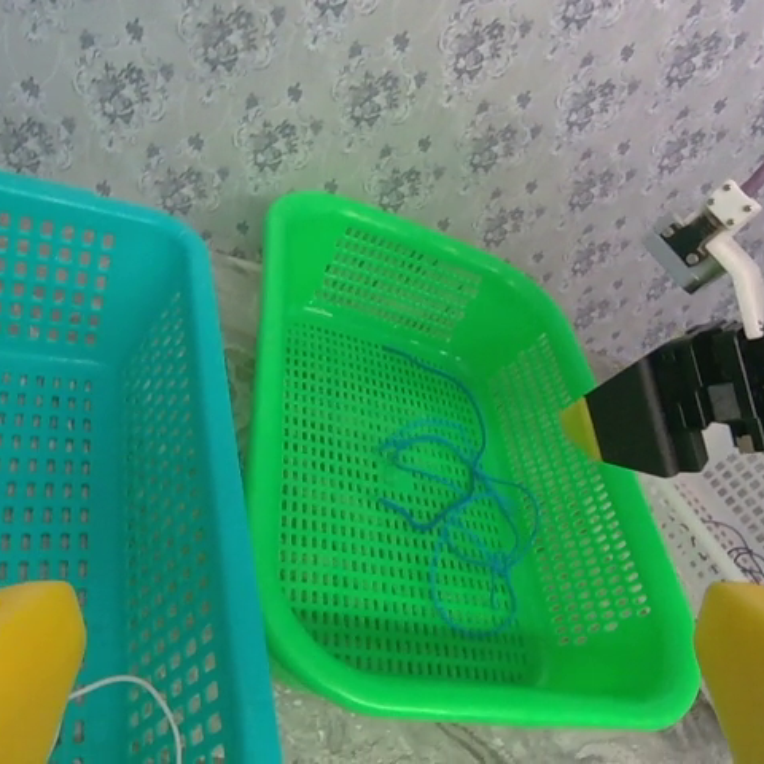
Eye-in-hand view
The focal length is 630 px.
If the photo were rotated 360 degrees, which side would the green basket at [596, 648] end up on, left or right?
right
If this image were split down the middle into two tiles, which tile would hold the part of the green basket at [596, 648], right or left?
right
The teal basket at [46, 425] sits toward which compass direction, west or east, if this photo was taken with the camera level and looking south?
east
